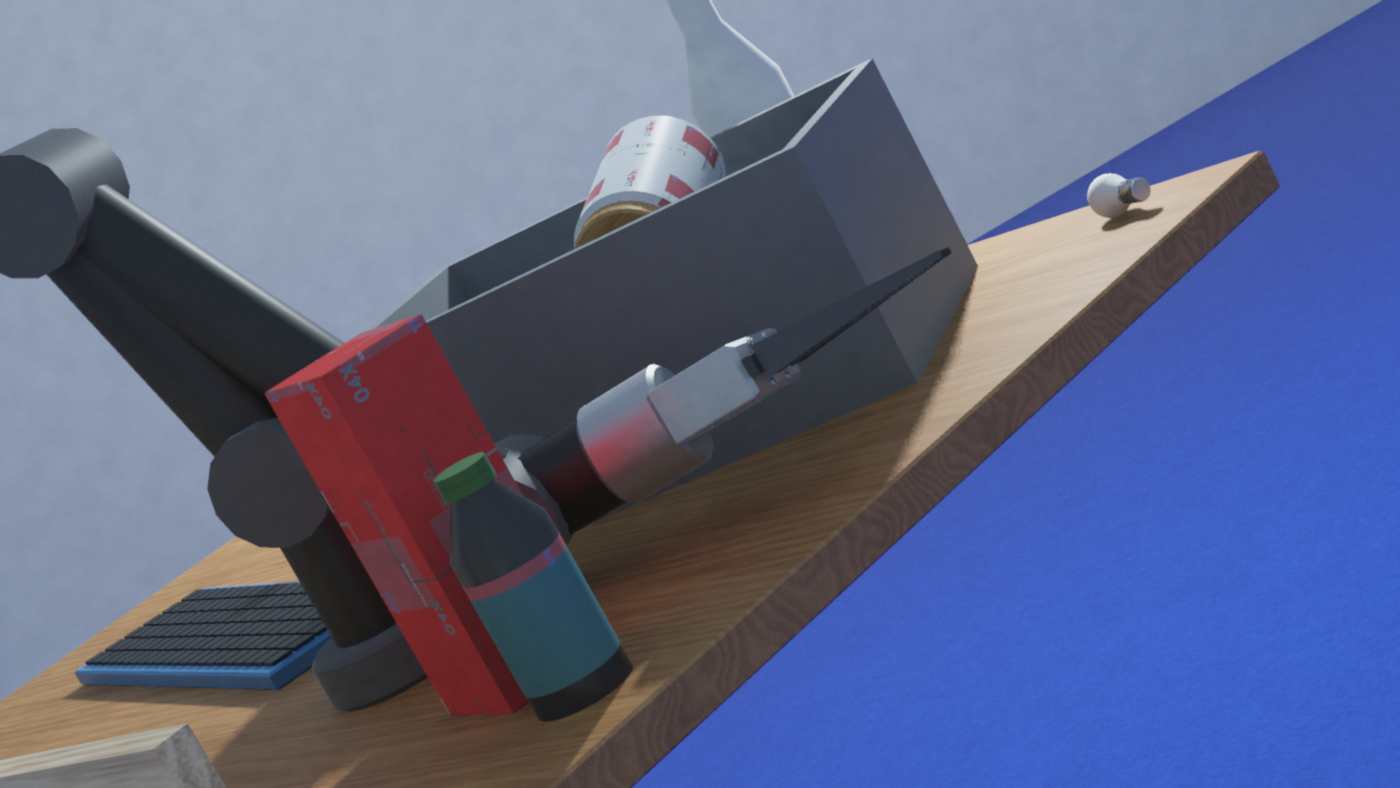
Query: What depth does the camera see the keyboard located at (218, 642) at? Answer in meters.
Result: Depth: 1.86 m.
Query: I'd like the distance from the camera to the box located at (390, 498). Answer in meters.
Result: Its depth is about 1.34 m.
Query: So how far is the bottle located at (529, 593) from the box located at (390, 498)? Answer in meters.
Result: Looks like 0.10 m.
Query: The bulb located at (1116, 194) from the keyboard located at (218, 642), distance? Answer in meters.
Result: roughly 0.73 m
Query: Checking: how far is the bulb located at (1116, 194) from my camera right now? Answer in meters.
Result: It's roughly 1.74 m from the lens.
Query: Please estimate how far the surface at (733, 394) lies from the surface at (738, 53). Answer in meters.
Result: About 0.52 m apart.
